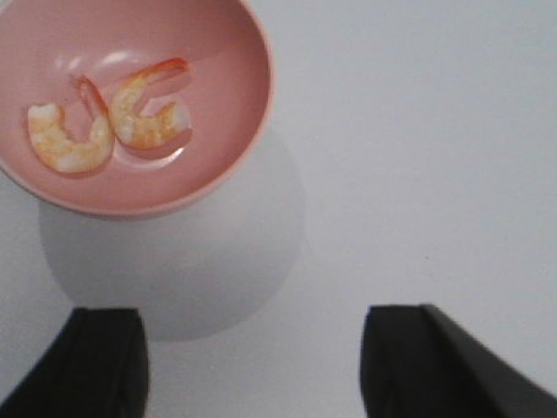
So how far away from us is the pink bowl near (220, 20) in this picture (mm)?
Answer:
about 297 mm
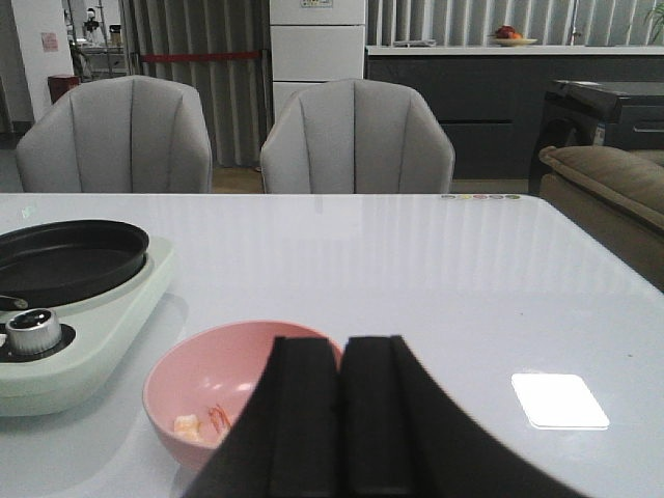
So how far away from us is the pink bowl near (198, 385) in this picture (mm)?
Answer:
about 373 mm
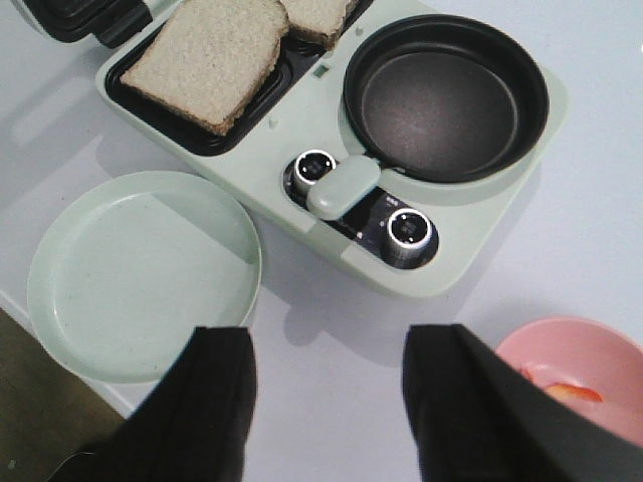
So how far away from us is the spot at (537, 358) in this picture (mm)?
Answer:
about 373 mm
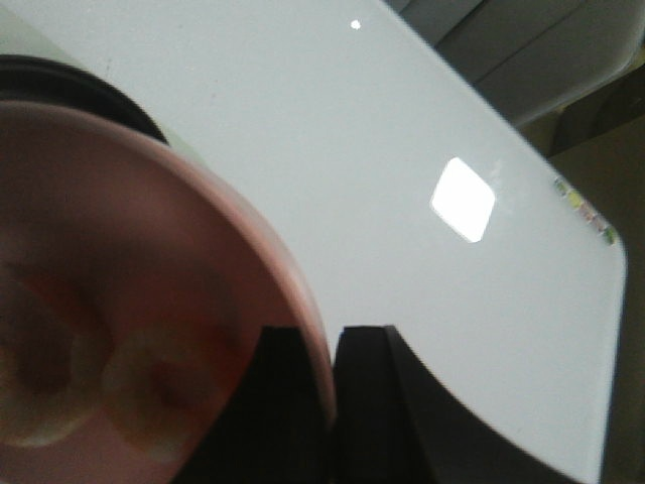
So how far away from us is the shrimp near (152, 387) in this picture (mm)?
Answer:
about 152 mm
